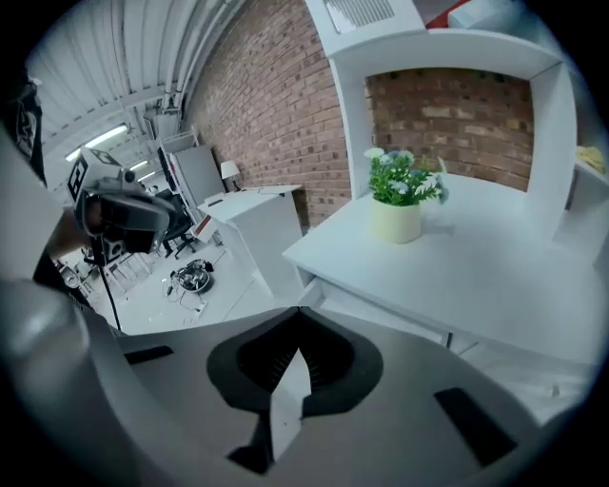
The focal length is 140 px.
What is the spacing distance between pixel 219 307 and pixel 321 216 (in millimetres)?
1218

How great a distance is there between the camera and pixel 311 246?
12.81 inches

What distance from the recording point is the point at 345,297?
34.8cm

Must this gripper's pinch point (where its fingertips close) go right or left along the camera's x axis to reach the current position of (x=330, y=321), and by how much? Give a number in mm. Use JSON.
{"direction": "right", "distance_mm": 25}

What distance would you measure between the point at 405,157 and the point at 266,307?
3.985 ft

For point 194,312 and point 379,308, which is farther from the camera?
point 194,312

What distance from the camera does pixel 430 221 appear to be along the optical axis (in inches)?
11.68

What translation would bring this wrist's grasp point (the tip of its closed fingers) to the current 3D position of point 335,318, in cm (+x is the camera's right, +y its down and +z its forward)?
(2.9, -0.1, -2.1)

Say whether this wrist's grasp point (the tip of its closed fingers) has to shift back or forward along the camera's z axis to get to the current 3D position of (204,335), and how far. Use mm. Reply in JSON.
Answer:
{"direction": "back", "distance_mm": 52}

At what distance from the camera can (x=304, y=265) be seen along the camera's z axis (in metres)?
0.284

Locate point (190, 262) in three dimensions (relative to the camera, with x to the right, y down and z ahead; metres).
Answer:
(-1.602, 0.350, 1.765)

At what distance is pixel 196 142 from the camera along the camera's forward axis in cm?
184.8

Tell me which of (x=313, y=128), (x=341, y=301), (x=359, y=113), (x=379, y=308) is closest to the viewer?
(x=379, y=308)

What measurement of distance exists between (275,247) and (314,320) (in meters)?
0.955

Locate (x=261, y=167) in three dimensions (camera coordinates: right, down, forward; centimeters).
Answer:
(-38.6, -68.0, 126.7)

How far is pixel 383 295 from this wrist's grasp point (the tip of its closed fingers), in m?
0.154

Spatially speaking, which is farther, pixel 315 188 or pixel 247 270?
pixel 247 270

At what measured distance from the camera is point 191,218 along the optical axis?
6.700ft

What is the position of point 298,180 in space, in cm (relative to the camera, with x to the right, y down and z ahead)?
(-2.5, -45.1, 105.5)

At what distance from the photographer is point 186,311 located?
114.1cm

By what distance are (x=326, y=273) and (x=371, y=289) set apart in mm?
81

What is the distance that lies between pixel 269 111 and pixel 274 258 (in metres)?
1.104

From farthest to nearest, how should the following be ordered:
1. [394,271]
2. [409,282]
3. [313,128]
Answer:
1. [313,128]
2. [394,271]
3. [409,282]

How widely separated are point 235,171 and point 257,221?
3.315 feet

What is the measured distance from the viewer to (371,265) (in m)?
0.239

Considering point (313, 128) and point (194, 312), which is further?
point (194, 312)

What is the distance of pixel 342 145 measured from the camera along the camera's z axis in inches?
27.43
